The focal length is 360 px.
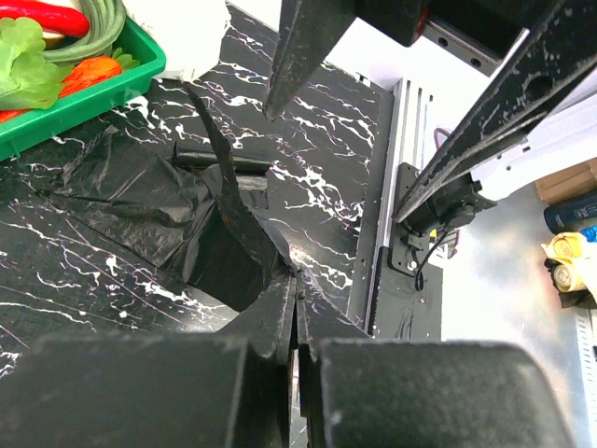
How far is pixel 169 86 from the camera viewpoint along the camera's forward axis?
0.484 metres

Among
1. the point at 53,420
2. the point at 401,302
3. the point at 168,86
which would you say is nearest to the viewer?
the point at 53,420

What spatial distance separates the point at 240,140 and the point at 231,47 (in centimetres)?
16.7

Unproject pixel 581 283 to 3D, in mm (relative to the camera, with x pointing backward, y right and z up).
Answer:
(-691, 541, -107)

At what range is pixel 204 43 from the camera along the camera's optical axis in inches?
17.91

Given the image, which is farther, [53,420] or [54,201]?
[54,201]

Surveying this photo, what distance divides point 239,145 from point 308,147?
0.111m

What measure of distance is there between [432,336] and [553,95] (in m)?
0.460

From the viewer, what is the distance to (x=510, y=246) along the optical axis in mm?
693

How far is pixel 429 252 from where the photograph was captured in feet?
1.835

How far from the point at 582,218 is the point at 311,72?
2.501ft

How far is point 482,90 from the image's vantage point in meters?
0.720

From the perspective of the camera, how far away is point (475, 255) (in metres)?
0.639

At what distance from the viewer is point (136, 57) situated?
0.435 meters

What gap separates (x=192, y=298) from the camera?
1.323 feet

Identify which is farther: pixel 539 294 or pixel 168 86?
pixel 539 294

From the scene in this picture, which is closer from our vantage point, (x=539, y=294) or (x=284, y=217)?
(x=284, y=217)

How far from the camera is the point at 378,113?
0.658 metres

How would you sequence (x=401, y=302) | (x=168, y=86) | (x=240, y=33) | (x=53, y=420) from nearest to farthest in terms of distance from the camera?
(x=53, y=420), (x=168, y=86), (x=401, y=302), (x=240, y=33)

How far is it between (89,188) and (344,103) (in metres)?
0.423

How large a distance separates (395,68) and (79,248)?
64.0 centimetres

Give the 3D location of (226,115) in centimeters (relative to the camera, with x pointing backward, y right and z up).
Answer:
(-50.8, -10.3, 15.7)

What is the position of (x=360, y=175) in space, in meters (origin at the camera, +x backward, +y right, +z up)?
(-0.584, 0.097, 0.084)
